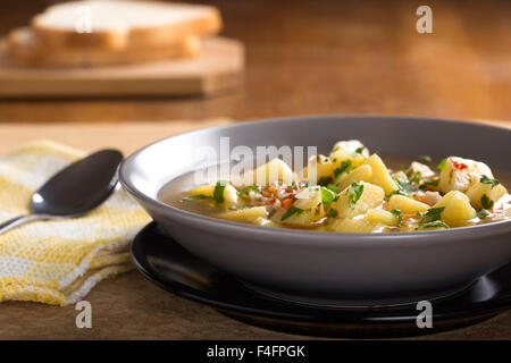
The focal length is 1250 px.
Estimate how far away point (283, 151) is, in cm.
72.4
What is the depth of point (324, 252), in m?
0.53
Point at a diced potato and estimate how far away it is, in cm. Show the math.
Position in the image: (461, 174)
Endpoints: (440, 179), (487, 167)
Size in the image = √((487 - 440)² + (179 - 167)²) = 49 px
True size ≈ 2.5 cm
Depth = focal length × true size / size in the image = 1250 × 2.5 / 49 = 63.8 cm
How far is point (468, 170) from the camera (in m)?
0.63
